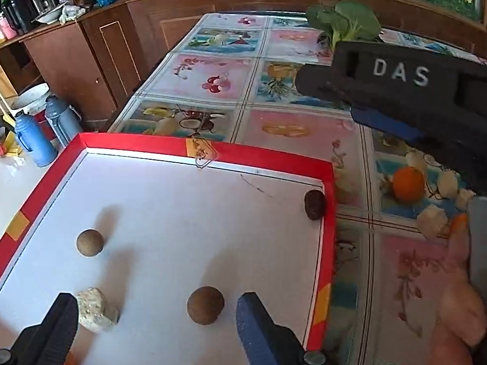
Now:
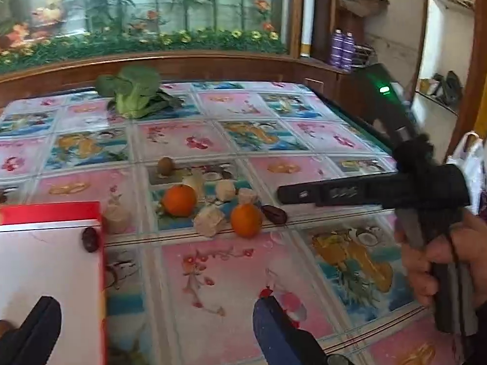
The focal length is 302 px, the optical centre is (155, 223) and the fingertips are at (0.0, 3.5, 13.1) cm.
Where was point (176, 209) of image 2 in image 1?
[404, 196]
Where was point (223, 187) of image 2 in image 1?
[447, 182]
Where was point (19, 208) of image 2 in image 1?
[235, 147]
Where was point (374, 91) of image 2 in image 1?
out of view
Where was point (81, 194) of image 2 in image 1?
[301, 141]
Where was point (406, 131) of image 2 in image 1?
out of view
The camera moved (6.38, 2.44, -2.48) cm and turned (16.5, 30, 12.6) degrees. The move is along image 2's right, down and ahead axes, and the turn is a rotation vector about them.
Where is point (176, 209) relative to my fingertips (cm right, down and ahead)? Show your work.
In image 1: (404, 196)
Lens distortion: too large to triangulate
Estimated depth ≈ 29.5 cm
Right of the camera = (x - centre x) * depth / focal length = (176 - 155) * 29.5 / 302 = 2.1 cm
Down from the camera = (y - centre y) * depth / focal length = (209 - 223) * 29.5 / 302 = -1.4 cm
Offset = (right, down, depth) - fingertips = (2.1, -1.4, 29.5) - (0.0, 3.5, 13.1) = (2.1, -4.9, 16.4) cm
Between the fingers? no
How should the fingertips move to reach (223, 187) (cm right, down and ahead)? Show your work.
In image 1: (447, 182)
Lens distortion: too large to triangulate
Estimated depth ≈ 31.6 cm
Right of the camera = (x - centre x) * depth / focal length = (223 - 155) * 31.6 / 302 = 7.1 cm
Down from the camera = (y - centre y) * depth / focal length = (187 - 223) * 31.6 / 302 = -3.8 cm
Offset = (right, down, depth) - fingertips = (7.1, -3.8, 31.6) - (0.0, 3.5, 13.1) = (7.1, -7.3, 18.5) cm
Between the fingers? no
